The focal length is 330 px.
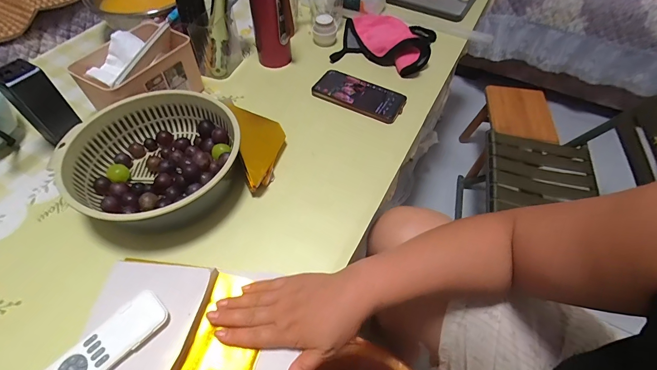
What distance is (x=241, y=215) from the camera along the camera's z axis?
1.570 ft

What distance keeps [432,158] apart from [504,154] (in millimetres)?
305

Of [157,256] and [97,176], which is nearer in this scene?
[157,256]

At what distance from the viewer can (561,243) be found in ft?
0.997

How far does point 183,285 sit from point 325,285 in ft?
0.572

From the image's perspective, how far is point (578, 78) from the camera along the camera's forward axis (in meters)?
1.267

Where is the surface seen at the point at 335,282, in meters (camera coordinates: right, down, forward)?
(0.007, 0.108, 0.369)

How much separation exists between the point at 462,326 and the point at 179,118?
516 millimetres

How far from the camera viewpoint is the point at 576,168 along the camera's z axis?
2.742 ft

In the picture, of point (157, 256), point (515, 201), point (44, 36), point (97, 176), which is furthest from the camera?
point (44, 36)

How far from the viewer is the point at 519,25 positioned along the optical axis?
122.0 cm

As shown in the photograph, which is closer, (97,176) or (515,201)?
(97,176)

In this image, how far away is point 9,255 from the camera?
43.1 cm

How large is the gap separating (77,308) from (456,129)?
1272mm

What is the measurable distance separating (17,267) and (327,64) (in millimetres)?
585

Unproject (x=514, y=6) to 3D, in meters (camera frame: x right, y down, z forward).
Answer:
(0.665, -0.638, 1.189)

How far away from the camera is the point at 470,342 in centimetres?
42.5

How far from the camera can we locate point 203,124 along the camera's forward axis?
520 mm

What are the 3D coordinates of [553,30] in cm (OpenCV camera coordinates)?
(79.1, -54.2, 117.0)

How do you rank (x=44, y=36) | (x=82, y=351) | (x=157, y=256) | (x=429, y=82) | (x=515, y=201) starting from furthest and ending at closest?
(x=44, y=36), (x=429, y=82), (x=515, y=201), (x=157, y=256), (x=82, y=351)

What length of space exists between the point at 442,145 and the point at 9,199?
114.4 cm

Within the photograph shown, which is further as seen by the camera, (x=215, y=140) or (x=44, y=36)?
(x=44, y=36)

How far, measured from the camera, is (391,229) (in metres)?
0.484
